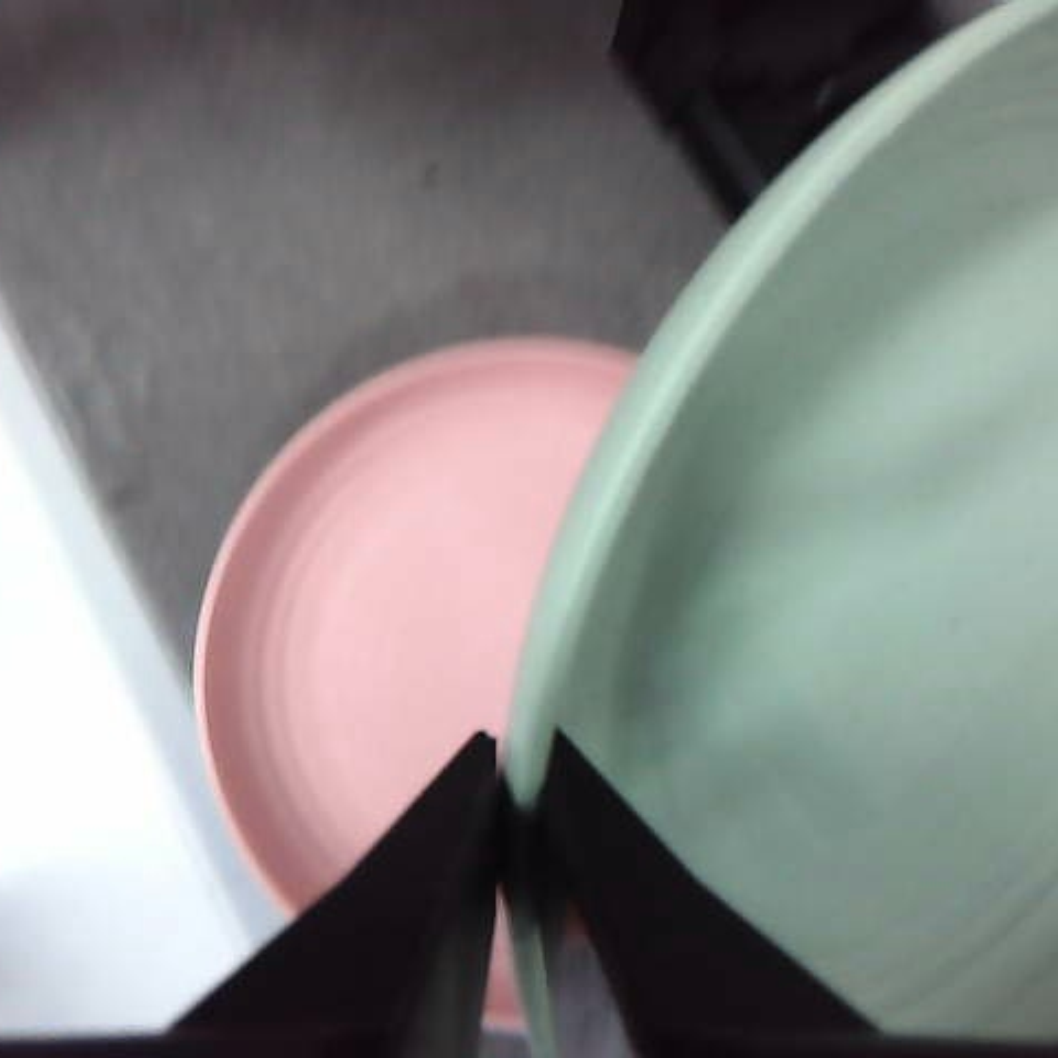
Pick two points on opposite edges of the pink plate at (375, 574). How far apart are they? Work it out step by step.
Real size ≈ 17.2 cm
Opposite edges: (275, 891), (465, 344)
Size in the image = √((465 - 275)² + (891 - 344)²) = 579 px
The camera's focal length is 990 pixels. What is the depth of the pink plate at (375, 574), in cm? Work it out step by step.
Depth = focal length · real size / size in the image = 990 · 17.2 / 579 = 29.4 cm
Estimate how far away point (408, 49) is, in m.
0.375
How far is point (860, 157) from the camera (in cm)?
9.0
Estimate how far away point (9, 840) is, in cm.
29.9
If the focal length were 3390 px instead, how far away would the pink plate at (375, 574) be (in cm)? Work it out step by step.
Depth = focal length · real size / size in the image = 3390 · 17.2 / 579 = 100.7 cm
